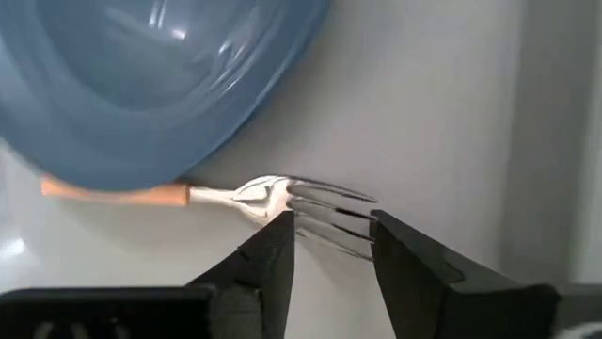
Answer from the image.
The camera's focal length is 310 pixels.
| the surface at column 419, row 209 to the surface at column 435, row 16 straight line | 0.06 m |
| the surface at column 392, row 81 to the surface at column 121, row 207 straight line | 0.17 m |
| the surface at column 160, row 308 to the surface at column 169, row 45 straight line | 0.14 m |
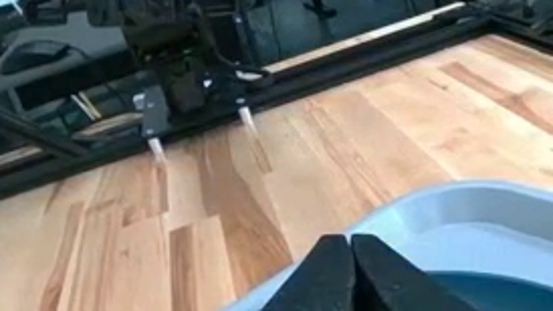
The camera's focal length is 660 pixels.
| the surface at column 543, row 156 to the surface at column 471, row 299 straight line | 0.20 m |
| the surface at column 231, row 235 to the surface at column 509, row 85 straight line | 0.31 m |
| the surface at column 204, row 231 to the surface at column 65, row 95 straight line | 0.65 m |
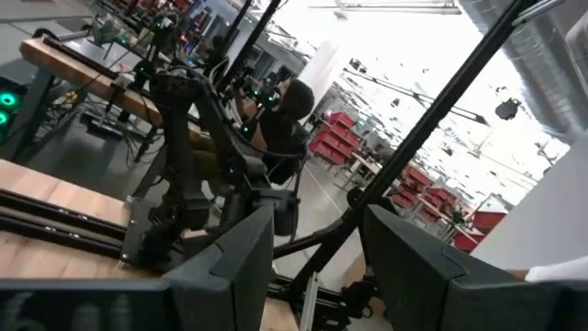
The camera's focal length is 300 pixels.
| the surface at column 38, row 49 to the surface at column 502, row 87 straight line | 4.73 m |
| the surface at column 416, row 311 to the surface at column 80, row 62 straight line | 1.74 m |
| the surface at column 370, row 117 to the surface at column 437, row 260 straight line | 5.45 m |
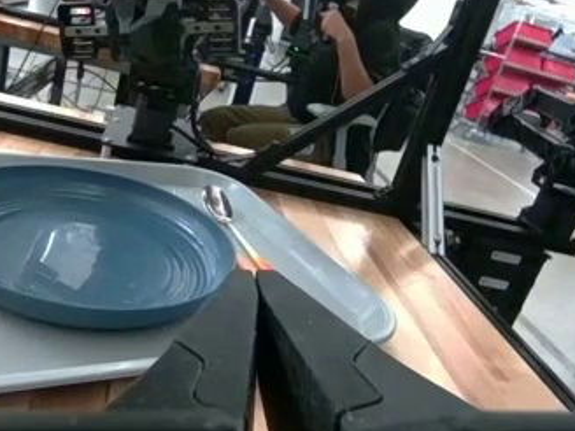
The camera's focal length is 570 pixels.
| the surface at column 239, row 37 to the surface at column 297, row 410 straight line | 0.53 m |
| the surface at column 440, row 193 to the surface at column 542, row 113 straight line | 0.24 m |
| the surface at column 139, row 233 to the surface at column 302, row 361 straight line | 0.48 m |
